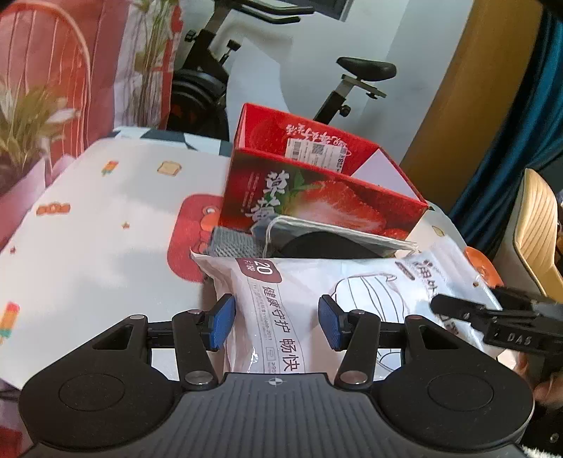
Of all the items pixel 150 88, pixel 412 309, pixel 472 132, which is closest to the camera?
pixel 412 309

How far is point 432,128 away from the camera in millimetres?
714

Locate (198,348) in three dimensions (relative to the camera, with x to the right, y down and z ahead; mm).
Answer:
(-24, 34, 74)

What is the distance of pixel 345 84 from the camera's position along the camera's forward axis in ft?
2.995

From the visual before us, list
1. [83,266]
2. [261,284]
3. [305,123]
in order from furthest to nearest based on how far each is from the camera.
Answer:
[305,123], [83,266], [261,284]

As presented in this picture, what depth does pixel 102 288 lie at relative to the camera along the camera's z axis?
24.8cm

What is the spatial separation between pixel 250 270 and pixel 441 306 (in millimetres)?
171

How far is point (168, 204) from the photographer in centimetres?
38.0

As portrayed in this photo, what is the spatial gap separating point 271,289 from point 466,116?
0.948 metres

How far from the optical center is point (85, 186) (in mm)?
348

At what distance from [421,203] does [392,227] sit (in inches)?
2.41

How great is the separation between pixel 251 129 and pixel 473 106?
0.786 m

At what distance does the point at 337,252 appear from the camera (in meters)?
0.235

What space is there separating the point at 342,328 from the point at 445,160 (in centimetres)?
96.8

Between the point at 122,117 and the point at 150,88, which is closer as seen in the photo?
the point at 122,117

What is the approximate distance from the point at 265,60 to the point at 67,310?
1.168m

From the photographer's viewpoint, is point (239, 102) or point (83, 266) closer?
point (83, 266)

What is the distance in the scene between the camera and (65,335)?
0.191m

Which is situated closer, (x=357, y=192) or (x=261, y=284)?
(x=261, y=284)

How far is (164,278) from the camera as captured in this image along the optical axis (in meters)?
0.288

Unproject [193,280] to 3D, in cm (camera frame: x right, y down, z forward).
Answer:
(-9.9, 5.1, 30.1)

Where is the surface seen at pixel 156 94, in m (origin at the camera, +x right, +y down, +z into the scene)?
(-0.380, -0.453, 0.677)

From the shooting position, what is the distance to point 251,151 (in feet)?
0.982
